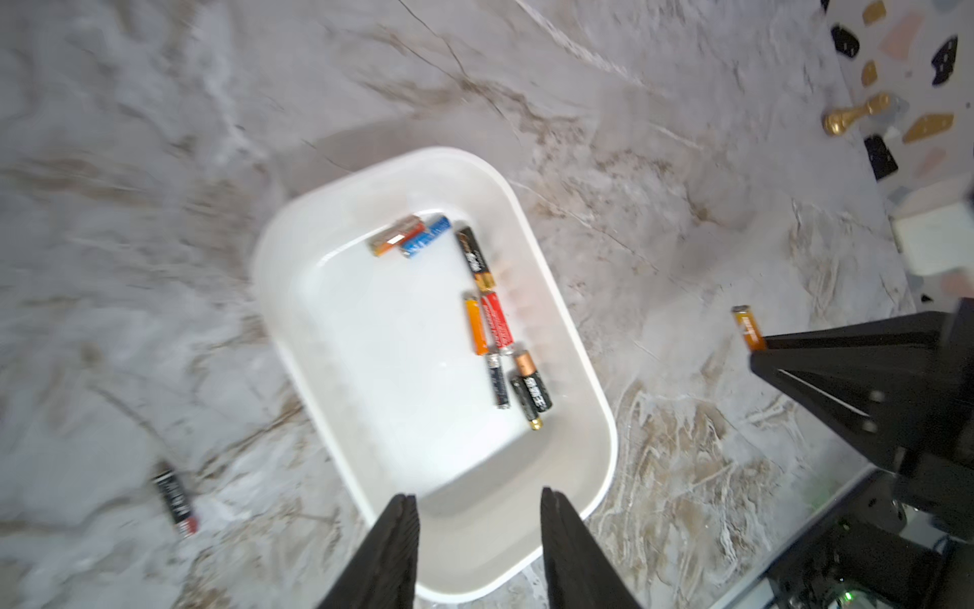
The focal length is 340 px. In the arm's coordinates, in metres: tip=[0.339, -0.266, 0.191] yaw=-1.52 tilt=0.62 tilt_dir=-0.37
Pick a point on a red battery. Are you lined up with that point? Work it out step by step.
Red battery: pixel (488, 301)
Going straight down, the gripper lands at: (418, 407)
Offset right in the picture ~ 0.053 m
Offset up in the picture ~ 0.077 m
Picture right, in the arm's axes = (cos(yaw), sin(yaw)) = (cos(-1.52), sin(-1.52)) = (0.051, -0.999)
Picture up, in the arm's axes = (-sin(yaw), cos(yaw)) = (0.999, 0.051)
Move = offset right * picture right + offset up * picture up = 0.053 * (0.051, -0.999) + 0.077 * (0.999, 0.051) = (0.080, -0.049) m
Goal = tip + move = (0.339, -0.266) + (0.080, -0.049) = (0.419, -0.315) m
Distance to move = sqrt(0.080**2 + (-0.049)**2) = 0.094 m
Lined up (within 0.02 m)? 0.094 >= 0.02, so no
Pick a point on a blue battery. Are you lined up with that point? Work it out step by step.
Blue battery: pixel (434, 229)
Going straight down, the gripper lands at: (418, 407)
Offset right in the picture ~ 0.010 m
Offset up in the picture ~ 0.129 m
Picture right, in the arm's axes = (cos(yaw), sin(yaw)) = (cos(-1.52), sin(-1.52)) = (0.051, -0.999)
Picture up, in the arm's axes = (-sin(yaw), cos(yaw)) = (0.999, 0.051)
Move = offset right * picture right + offset up * picture up = 0.010 * (0.051, -0.999) + 0.129 * (0.999, 0.051) = (0.129, -0.003) m
Goal = tip + move = (0.339, -0.266) + (0.129, -0.003) = (0.468, -0.269) m
Distance to move = sqrt(0.129**2 + (-0.003)**2) = 0.129 m
Lined up (within 0.02 m)? 0.129 >= 0.02, so no
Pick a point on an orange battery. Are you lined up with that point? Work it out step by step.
Orange battery: pixel (482, 349)
Going straight down, the gripper lands at: (418, 407)
Offset right in the picture ~ 0.049 m
Offset up in the picture ~ 0.042 m
Picture right, in the arm's axes = (cos(yaw), sin(yaw)) = (cos(-1.52), sin(-1.52)) = (0.051, -0.999)
Picture up, in the arm's axes = (-sin(yaw), cos(yaw)) = (0.999, 0.051)
Move = offset right * picture right + offset up * picture up = 0.049 * (0.051, -0.999) + 0.042 * (0.999, 0.051) = (0.044, -0.047) m
Goal = tip + move = (0.339, -0.266) + (0.044, -0.047) = (0.383, -0.313) m
Distance to move = sqrt(0.044**2 + (-0.047)**2) = 0.064 m
Lined up (within 0.02 m)? 0.064 >= 0.02, so no
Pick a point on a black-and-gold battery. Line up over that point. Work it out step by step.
Black-and-gold battery: pixel (535, 387)
Going straight down, the gripper lands at: (418, 407)
Offset right in the picture ~ 0.094 m
Offset up in the picture ~ 0.012 m
Picture right, in the arm's axes = (cos(yaw), sin(yaw)) = (cos(-1.52), sin(-1.52)) = (0.051, -0.999)
Picture up, in the arm's axes = (-sin(yaw), cos(yaw)) = (0.999, 0.051)
Move = offset right * picture right + offset up * picture up = 0.094 * (0.051, -0.999) + 0.012 * (0.999, 0.051) = (0.017, -0.093) m
Goal = tip + move = (0.339, -0.266) + (0.017, -0.093) = (0.356, -0.359) m
Distance to move = sqrt(0.017**2 + (-0.093)**2) = 0.095 m
Lined up already (within 0.02 m)? 0.095 >= 0.02, so no
